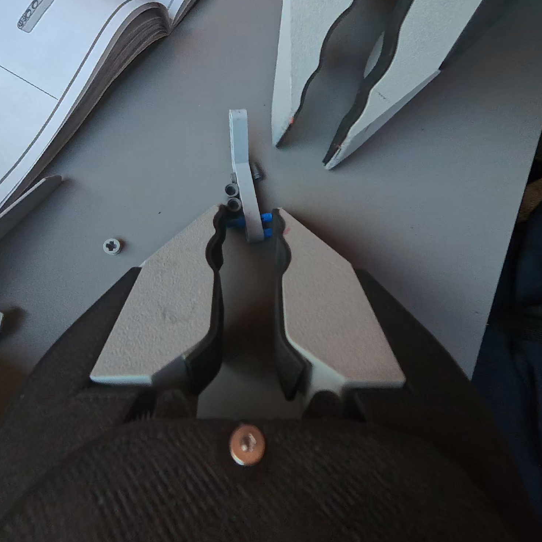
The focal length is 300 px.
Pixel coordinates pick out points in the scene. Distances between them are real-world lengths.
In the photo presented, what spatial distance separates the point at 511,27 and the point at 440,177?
15.0 cm

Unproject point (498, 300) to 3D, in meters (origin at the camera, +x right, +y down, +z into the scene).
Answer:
(0.175, 0.021, 0.248)

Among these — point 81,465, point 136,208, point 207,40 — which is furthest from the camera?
point 207,40

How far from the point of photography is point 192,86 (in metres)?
0.157

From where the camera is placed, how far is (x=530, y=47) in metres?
0.215

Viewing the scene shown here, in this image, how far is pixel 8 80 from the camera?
12.4cm

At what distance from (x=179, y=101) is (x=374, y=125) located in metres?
0.106

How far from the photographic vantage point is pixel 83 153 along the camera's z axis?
0.139 metres

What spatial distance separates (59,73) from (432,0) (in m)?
0.165

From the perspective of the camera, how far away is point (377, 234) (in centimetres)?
16.7

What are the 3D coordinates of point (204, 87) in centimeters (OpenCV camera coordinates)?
(-3.9, -10.7, 15.8)

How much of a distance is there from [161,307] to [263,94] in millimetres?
145

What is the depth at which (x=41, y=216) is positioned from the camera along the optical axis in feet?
0.433

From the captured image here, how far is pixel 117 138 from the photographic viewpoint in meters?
0.144

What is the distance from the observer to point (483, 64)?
0.666ft

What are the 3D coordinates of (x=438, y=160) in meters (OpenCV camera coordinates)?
(0.102, -0.069, 0.183)

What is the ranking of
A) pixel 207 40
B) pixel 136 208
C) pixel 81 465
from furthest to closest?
pixel 207 40 → pixel 136 208 → pixel 81 465

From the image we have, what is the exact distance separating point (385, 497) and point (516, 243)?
0.949ft

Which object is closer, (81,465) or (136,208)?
(81,465)

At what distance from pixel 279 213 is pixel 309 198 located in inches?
1.78

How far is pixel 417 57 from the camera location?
0.121 meters
